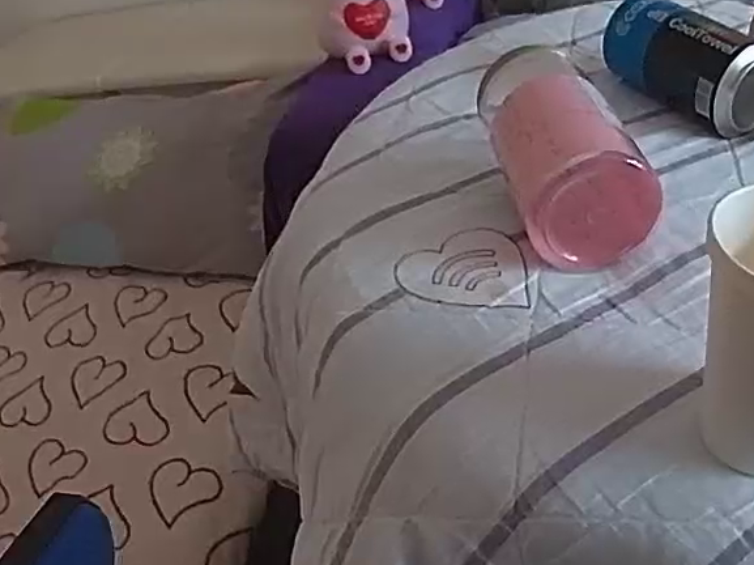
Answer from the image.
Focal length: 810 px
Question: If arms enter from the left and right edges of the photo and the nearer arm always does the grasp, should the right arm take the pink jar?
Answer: Yes

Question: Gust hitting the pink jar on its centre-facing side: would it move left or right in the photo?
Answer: Right

